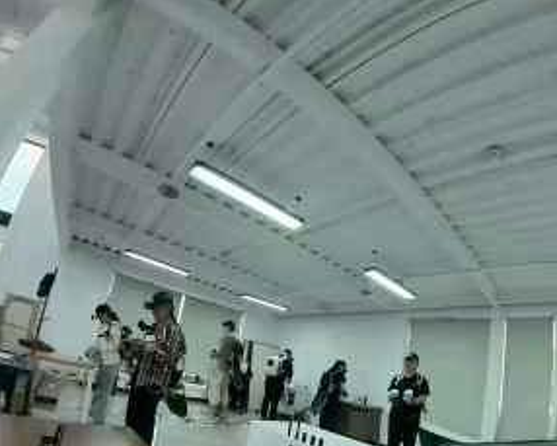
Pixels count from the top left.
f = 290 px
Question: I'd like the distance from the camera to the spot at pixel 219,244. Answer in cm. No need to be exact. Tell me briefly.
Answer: The spot at pixel 219,244 sits 455 centimetres from the camera.

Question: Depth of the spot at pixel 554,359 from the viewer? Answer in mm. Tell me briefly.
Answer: Looking through the camera, the spot at pixel 554,359 is about 2934 millimetres away.

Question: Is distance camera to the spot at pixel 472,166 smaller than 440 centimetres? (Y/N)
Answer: Y

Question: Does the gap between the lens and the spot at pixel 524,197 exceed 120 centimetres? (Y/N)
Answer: Y

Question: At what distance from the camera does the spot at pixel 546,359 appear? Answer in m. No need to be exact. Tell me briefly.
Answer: Looking through the camera, the spot at pixel 546,359 is about 3.03 metres away.

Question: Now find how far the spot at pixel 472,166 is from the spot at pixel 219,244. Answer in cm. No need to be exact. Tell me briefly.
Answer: The distance from the spot at pixel 219,244 to the spot at pixel 472,166 is 351 centimetres.

